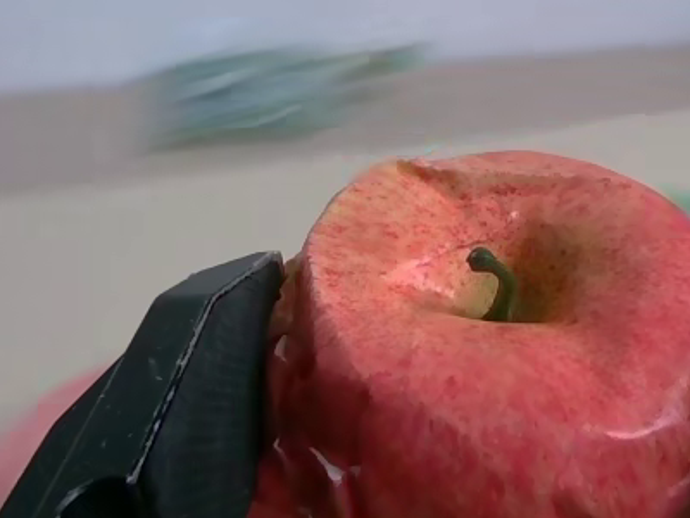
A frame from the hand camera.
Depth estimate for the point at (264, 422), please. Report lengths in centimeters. Estimated at 8.6 cm.
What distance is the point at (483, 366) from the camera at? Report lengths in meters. Around 0.070 m.
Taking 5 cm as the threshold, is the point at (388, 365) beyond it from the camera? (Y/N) Y.
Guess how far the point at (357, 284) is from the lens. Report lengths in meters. Somewhere near 0.082 m.
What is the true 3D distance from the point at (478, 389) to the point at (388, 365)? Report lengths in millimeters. Looks like 10 mm.
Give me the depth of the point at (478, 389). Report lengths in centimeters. Close to 6.8 cm.
